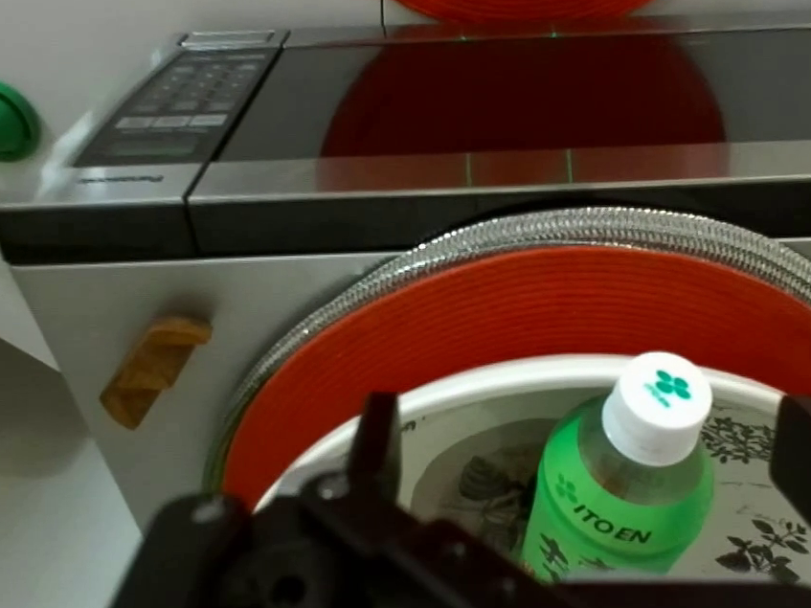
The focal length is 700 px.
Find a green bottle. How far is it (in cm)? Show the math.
Location: (624, 470)
Edges: (543, 453), (712, 489)
Size in the image = √((712 − 543)² + (489 − 453)²) = 173 px
Physical size ≈ 6.2 cm
Distance = focal length × physical size ÷ size in the image = 700 × 6.2 ÷ 173 = 25.1 cm
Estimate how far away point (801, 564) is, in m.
0.385
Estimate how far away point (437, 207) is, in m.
0.304
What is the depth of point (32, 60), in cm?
55.6
